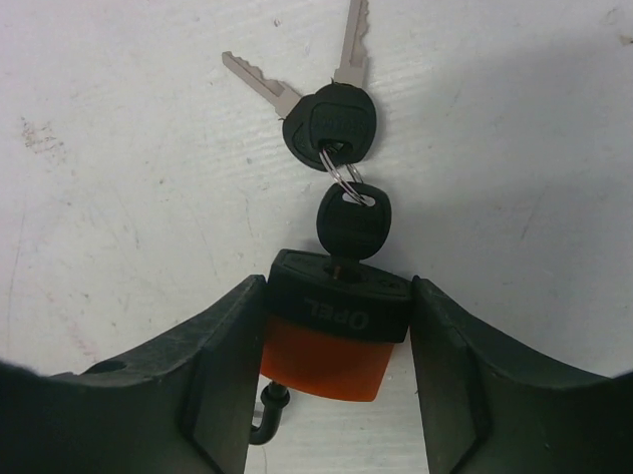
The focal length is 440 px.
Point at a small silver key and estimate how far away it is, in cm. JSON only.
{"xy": [280, 95], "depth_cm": 14.5}
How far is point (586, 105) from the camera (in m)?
0.127
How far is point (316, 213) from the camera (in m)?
0.152
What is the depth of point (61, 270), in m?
0.182
